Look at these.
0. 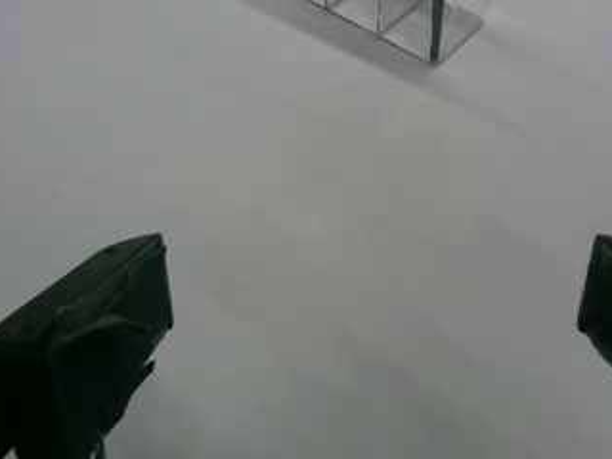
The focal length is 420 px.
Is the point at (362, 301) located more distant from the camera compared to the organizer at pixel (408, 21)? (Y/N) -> N.
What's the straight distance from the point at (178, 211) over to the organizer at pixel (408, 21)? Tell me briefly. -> About 0.171 meters, straight-line.
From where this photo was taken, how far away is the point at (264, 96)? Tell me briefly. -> The point at (264, 96) sits about 0.236 meters away.
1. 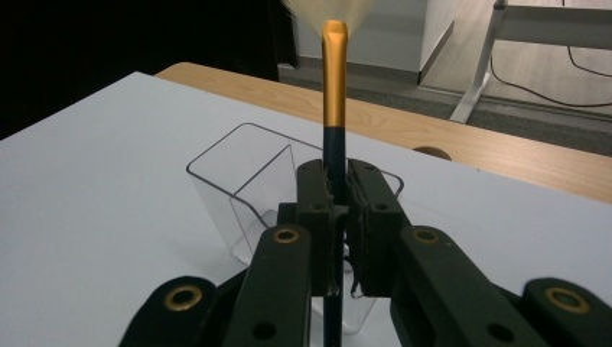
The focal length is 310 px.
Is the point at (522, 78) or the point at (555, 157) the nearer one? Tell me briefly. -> That would be the point at (555, 157).
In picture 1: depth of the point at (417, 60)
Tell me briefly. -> Approximately 1.594 meters.
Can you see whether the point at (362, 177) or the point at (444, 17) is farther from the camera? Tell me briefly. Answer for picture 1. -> The point at (444, 17).
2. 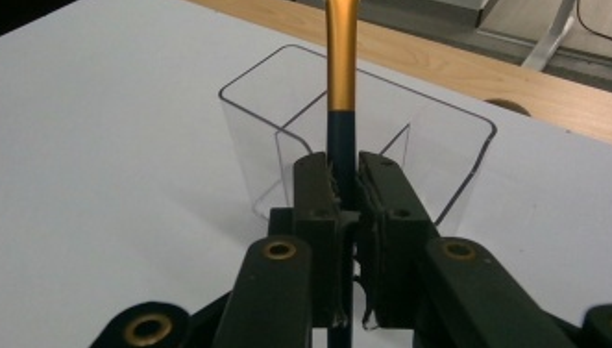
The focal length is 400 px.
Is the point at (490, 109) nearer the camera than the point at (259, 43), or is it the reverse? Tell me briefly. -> The point at (490, 109) is in front.
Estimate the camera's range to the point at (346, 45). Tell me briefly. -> The point at (346, 45) sits about 0.091 meters away.
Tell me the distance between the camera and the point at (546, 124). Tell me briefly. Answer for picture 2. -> That's 0.320 meters.
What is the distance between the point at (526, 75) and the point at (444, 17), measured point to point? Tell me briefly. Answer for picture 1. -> Straight line: 0.543 meters.
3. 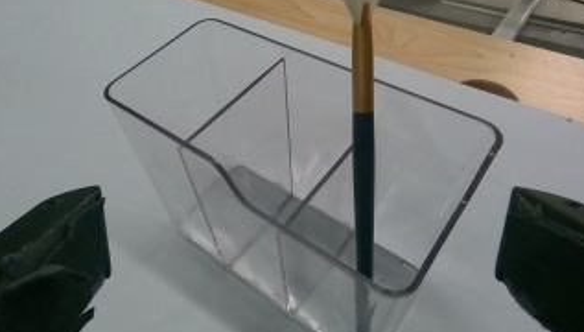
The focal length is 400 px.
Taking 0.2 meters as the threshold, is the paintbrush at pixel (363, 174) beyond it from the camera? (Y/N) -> N.
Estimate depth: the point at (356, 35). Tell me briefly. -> About 0.132 meters from the camera.
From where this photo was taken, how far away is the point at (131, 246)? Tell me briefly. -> Depth: 0.219 meters.
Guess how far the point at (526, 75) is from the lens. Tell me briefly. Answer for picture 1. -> It's roughly 1.624 meters from the lens.
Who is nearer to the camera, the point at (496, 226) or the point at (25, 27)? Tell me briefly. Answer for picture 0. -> It's the point at (496, 226).
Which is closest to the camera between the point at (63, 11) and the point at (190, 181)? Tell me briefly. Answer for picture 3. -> The point at (190, 181).
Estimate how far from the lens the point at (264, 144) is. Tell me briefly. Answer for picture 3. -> Maybe 0.184 meters.
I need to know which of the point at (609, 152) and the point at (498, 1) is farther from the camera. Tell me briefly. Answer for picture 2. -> The point at (498, 1), by depth.
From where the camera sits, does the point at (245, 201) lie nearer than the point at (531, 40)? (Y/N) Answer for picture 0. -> Y.
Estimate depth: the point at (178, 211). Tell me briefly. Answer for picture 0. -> Estimated at 0.204 meters.
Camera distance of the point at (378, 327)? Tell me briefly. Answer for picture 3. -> Estimated at 0.130 meters.
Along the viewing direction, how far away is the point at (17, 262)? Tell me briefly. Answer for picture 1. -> The point at (17, 262) sits about 0.294 meters away.
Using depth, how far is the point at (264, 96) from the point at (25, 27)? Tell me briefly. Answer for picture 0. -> About 0.172 meters.
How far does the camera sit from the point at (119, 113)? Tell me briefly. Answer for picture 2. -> About 0.369 meters.
